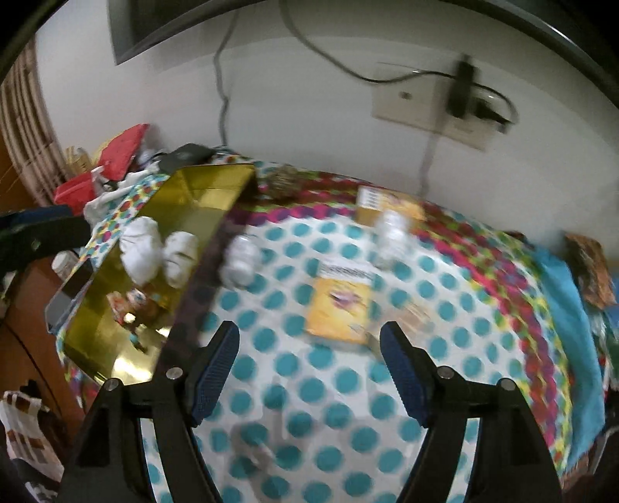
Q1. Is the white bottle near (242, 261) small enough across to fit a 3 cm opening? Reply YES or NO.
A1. NO

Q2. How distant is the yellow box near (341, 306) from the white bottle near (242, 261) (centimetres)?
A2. 11.1

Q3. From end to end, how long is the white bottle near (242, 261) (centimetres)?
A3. 6.1

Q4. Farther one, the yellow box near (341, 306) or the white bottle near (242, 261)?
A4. white bottle

